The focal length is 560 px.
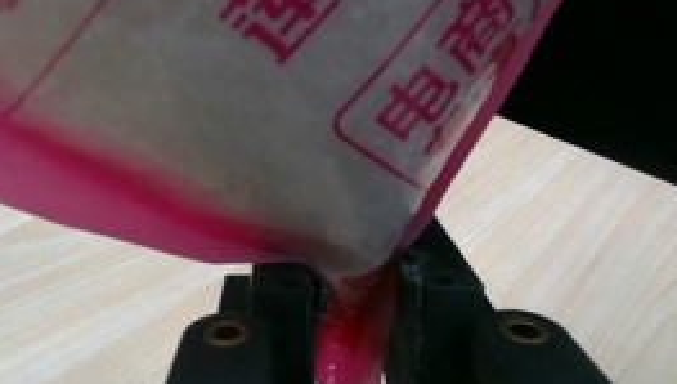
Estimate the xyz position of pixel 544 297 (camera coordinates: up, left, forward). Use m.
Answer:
(-0.038, -0.073, 0.204)

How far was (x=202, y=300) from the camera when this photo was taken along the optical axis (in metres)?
0.176

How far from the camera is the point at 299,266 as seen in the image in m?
0.083

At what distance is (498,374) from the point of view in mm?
65

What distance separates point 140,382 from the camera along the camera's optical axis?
14.7cm

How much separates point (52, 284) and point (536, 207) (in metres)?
0.199

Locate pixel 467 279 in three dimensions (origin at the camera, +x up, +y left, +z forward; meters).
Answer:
(-0.012, -0.018, 0.079)

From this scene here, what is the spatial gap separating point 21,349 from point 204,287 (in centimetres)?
5.6

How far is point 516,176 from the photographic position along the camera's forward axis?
0.908 ft

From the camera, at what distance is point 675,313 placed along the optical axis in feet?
0.680

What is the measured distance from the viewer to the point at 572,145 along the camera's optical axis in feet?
1.031

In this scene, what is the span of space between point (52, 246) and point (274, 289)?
141 mm

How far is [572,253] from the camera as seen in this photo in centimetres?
22.9

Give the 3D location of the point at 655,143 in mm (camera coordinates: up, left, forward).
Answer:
(28, -179, 331)

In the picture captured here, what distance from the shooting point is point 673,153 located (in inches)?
12.90

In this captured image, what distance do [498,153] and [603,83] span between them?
9.7 centimetres
